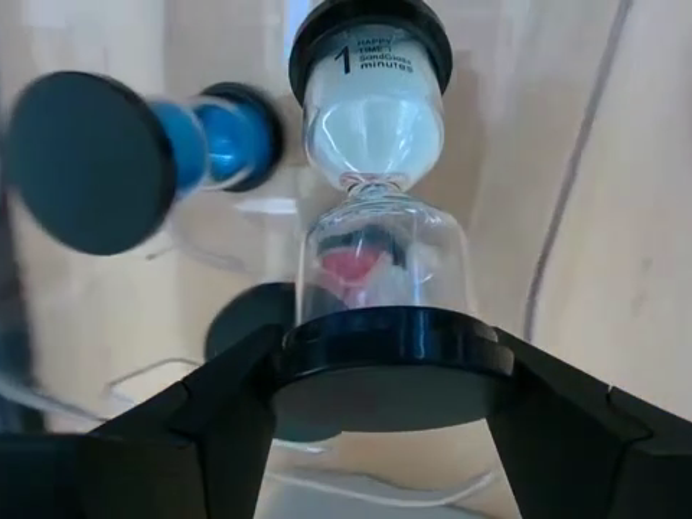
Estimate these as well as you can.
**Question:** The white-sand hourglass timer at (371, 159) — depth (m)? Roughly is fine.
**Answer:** The distance between the lens and the white-sand hourglass timer at (371, 159) is 0.11 m.

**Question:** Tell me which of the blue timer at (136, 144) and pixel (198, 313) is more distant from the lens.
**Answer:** In terms of distance to the camera, between the blue timer at (136, 144) and pixel (198, 313) the larger belongs to pixel (198, 313).

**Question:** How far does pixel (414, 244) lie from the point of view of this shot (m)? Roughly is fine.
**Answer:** The depth at pixel (414, 244) is 0.09 m.

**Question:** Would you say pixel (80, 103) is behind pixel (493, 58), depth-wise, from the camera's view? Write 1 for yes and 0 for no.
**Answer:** 0

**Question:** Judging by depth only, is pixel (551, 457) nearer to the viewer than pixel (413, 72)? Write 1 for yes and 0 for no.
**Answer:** 1

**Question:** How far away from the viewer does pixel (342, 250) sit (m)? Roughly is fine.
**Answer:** From the lens, pixel (342, 250) is about 0.09 m away.

